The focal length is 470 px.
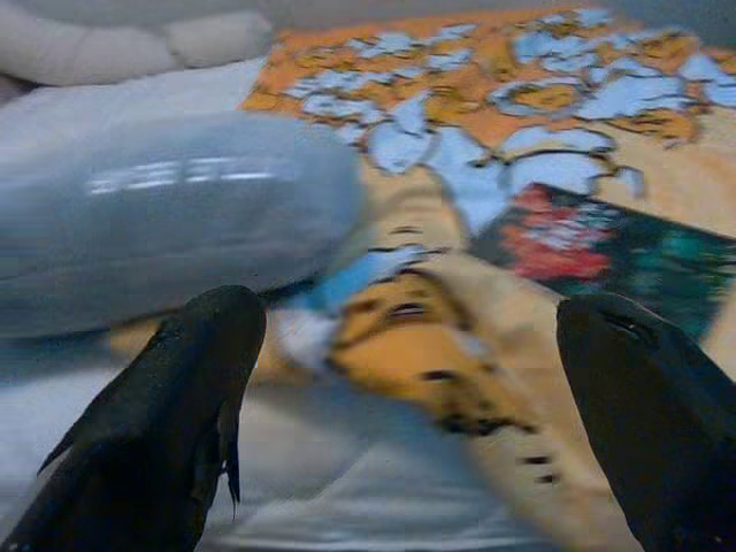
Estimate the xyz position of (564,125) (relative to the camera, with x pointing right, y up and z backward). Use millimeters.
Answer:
(257, 203, -632)

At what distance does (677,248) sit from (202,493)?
427 millimetres

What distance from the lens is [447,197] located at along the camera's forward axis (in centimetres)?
47.8

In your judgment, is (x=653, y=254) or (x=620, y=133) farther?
(x=620, y=133)

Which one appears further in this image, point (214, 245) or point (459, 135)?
point (459, 135)

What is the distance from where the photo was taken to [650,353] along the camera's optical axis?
72mm

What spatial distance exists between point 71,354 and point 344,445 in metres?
0.256

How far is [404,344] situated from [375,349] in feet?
0.060

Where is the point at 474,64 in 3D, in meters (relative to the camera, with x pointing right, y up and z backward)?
(0.188, 0.391, -0.868)

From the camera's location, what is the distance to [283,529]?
14.73 inches

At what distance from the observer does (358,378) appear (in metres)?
0.295

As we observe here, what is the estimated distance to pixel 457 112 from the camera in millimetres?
713

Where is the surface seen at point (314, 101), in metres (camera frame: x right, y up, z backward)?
(-0.104, 0.313, -0.842)

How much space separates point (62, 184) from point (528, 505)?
1.251ft

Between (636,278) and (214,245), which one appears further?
(636,278)

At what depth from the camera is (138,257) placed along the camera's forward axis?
32.3 cm

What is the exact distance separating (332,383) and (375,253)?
0.372 feet

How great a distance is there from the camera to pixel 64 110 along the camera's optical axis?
1.024 m

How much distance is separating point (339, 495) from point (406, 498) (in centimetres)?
5.1

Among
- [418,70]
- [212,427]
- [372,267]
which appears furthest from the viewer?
[418,70]

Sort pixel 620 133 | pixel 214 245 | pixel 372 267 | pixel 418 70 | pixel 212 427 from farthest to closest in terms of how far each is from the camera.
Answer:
pixel 418 70, pixel 620 133, pixel 372 267, pixel 214 245, pixel 212 427

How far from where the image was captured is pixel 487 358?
31.5 centimetres

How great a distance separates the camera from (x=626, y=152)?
54.5 cm
